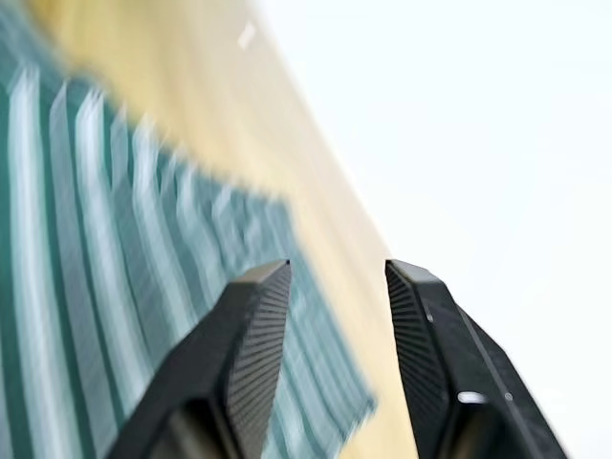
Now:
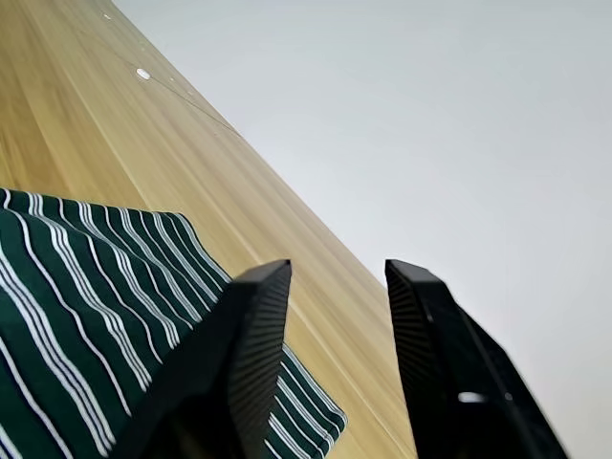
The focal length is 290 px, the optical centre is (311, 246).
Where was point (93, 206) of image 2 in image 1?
moved
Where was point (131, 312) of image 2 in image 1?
moved
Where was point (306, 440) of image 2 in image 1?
moved
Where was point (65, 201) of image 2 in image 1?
moved
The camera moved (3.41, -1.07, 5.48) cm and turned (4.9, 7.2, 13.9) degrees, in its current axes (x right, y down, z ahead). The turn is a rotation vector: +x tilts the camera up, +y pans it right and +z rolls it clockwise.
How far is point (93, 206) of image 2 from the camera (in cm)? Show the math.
Same point in image 1: it moved, so can't triangulate
Estimated depth: about 23.0 cm
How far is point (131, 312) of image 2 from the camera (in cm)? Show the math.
Same point in image 1: it moved, so can't triangulate
Estimated depth: about 18.2 cm
